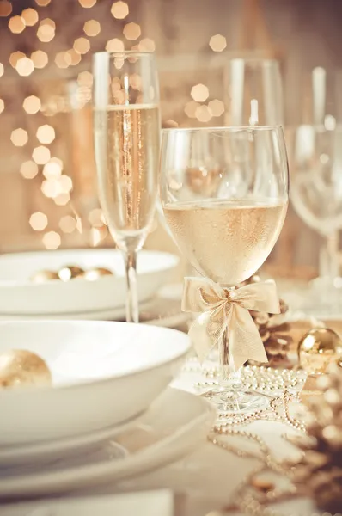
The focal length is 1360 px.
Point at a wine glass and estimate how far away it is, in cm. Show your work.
Position in the image: (227, 217)
Edges: (224, 129), (232, 410)
Apparent span = √((232 − 224)² + (410 − 129)²) = 281 px
Actual span ≈ 18.2 cm
Depth = focal length × actual span / apparent span = 1360 × 18.2 / 281 = 88.1 cm
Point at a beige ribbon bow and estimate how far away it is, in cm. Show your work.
Position in the image: (229, 316)
Edges: (182, 298), (257, 328)
Apparent span = √((257 − 182)² + (328 − 298)²) = 81 px
Actual span ≈ 5.3 cm
Depth = focal length × actual span / apparent span = 1360 × 5.3 / 81 = 89.0 cm
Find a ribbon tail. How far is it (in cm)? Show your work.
Position in the image: (244, 339)
Edges: (237, 304), (248, 359)
Apparent span = √((248 − 237)² + (359 − 304)²) = 56 px
Actual span ≈ 3.7 cm
Depth = focal length × actual span / apparent span = 1360 × 3.7 / 56 = 89.9 cm
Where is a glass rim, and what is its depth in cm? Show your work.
Position in the image: (223, 129)
Edges: (161, 130), (282, 127)
Apparent span = √((282 − 161)² + (130 − 127)²) = 121 px
Actual span ≈ 7.7 cm
Depth = focal length × actual span / apparent span = 1360 × 7.7 / 121 = 86.5 cm
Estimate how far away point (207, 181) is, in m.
0.905
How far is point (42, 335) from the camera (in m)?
0.864
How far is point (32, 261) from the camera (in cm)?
119.9
